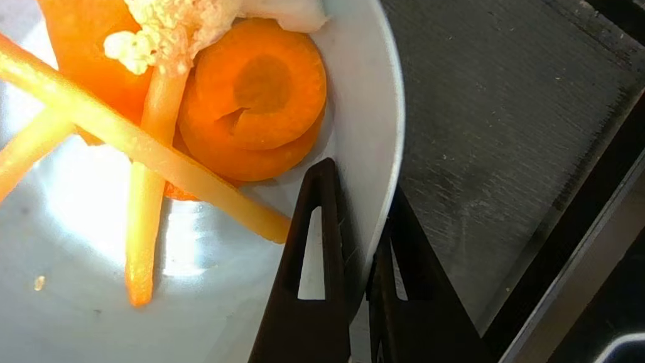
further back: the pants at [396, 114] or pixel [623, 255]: Not visible
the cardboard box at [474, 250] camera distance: Not visible
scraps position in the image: [255, 98]
